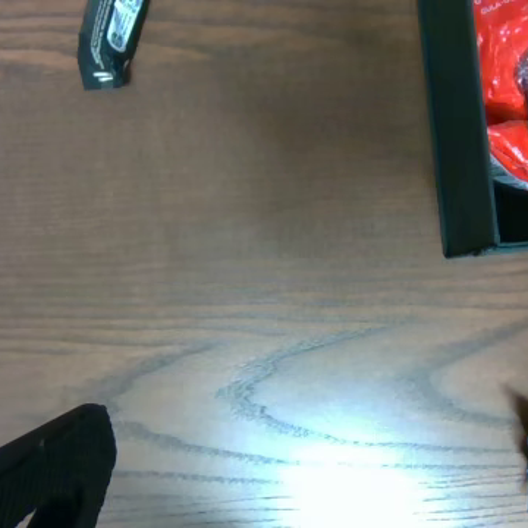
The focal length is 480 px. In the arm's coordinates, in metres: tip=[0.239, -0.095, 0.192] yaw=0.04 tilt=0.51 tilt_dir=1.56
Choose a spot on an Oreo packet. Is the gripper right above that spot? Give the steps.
Oreo packet: pixel (116, 30)
Spot straight below the gripper: (314, 337)
Error right in the picture ≈ -0.121 m
Error up in the picture ≈ 0.182 m
Picture right, in the arm's axes = (cos(yaw), sin(yaw)) = (cos(0.04), sin(0.04)) = (0.999, 0.040)
Picture up, in the arm's axes = (-sin(yaw), cos(yaw)) = (-0.040, 0.999)
Move = error right * picture right + error up * picture up = -0.121 * (0.999, 0.040) + 0.182 * (-0.040, 0.999) = (-0.128, 0.177) m
Goal = tip + move = (0.239, -0.095) + (-0.128, 0.177) = (0.111, 0.082) m
Distance to move = sqrt((-0.128)^2 + 0.177^2) = 0.218 m
Lined up (within 0.02 m)? 0.218 >= 0.02, so no
